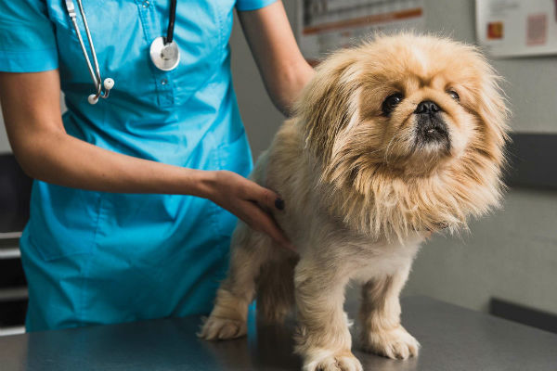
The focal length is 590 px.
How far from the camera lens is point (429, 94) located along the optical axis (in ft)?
2.87

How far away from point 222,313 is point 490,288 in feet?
4.05

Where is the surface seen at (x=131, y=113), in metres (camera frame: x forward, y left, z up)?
(1.26, 0.32, 0.15)

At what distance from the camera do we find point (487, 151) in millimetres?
944

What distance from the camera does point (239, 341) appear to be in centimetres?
117

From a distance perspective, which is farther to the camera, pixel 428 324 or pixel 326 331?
pixel 428 324

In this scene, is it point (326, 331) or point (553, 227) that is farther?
point (553, 227)

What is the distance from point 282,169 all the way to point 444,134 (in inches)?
14.2

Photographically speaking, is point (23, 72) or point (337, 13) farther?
point (337, 13)

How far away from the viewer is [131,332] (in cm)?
123

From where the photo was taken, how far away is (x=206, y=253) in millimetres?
1376

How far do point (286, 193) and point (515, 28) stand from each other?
1.21 m

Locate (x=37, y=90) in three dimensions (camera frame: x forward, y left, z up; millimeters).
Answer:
(1134, 465, 183)

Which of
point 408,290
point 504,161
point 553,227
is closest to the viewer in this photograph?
point 504,161

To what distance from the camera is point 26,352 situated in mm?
1117

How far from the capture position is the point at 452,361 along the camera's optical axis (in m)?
1.06

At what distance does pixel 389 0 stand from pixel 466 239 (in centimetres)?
101

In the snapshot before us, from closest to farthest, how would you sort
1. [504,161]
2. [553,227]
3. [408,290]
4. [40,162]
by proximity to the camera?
[504,161] < [40,162] < [553,227] < [408,290]

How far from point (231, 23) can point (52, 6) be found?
387mm

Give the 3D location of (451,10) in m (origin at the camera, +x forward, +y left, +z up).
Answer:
(2.11, -0.62, 0.63)

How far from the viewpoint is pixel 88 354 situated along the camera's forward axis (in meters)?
1.11

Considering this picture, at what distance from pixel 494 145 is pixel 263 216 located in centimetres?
43

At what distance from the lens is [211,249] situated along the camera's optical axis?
1380 mm
